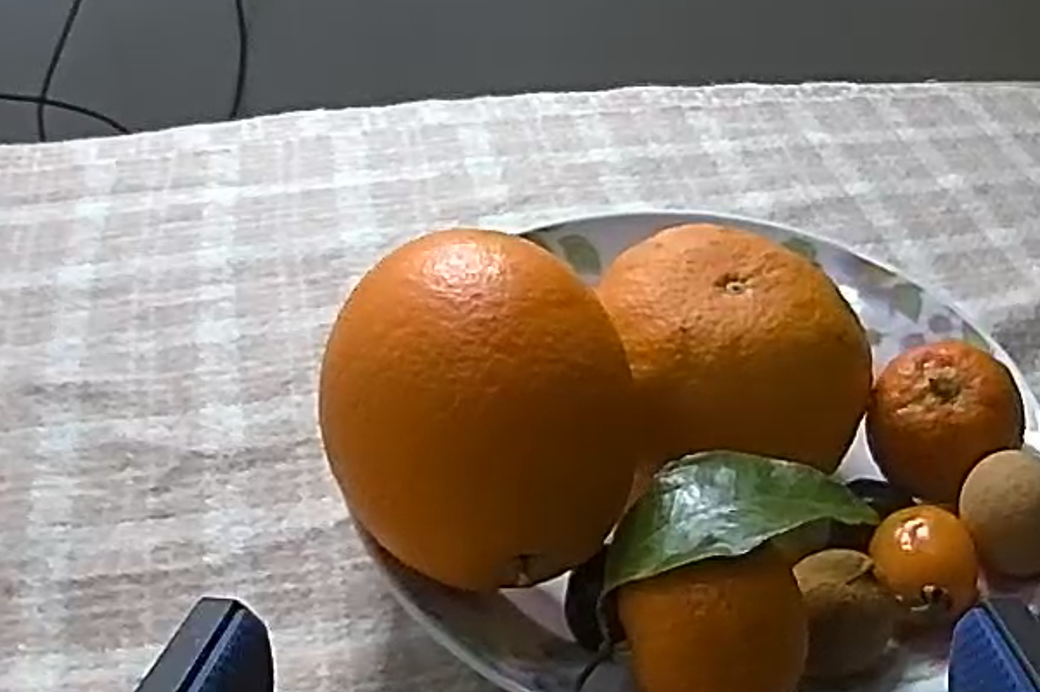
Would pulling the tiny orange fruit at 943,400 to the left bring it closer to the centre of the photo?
yes
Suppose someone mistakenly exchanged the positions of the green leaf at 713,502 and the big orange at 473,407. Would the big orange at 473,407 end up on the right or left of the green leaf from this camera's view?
right
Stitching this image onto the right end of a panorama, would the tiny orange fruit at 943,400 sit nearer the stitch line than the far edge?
no
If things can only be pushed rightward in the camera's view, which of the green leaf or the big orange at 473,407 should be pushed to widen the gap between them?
the green leaf
